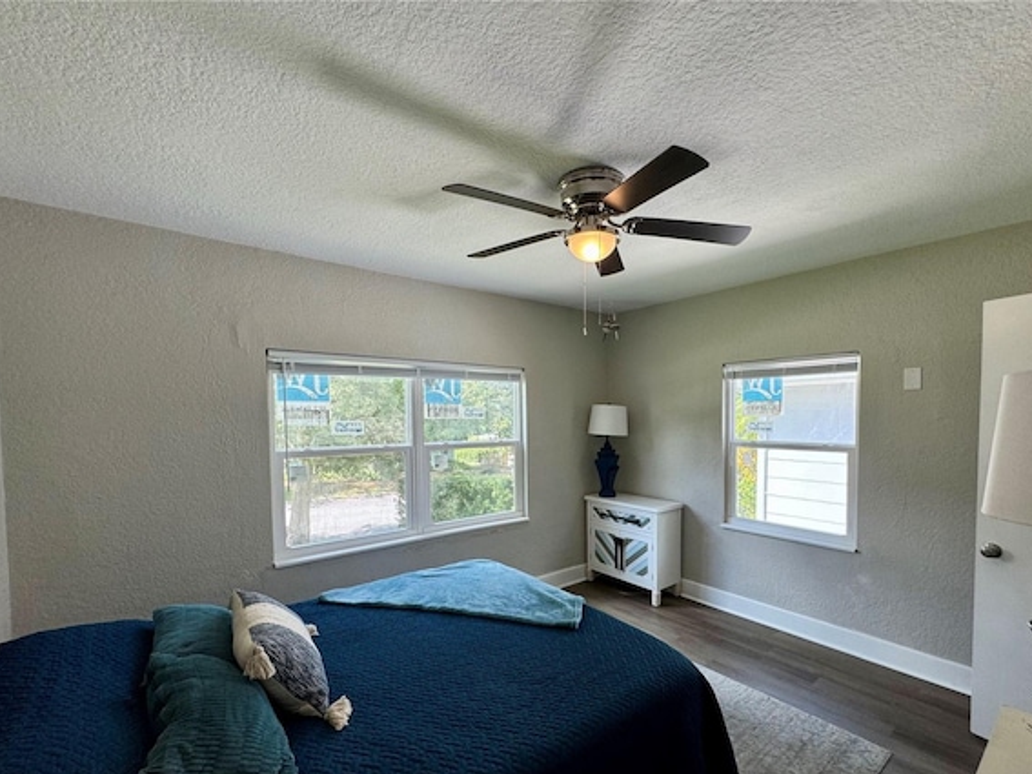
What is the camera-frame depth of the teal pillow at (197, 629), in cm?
156.1
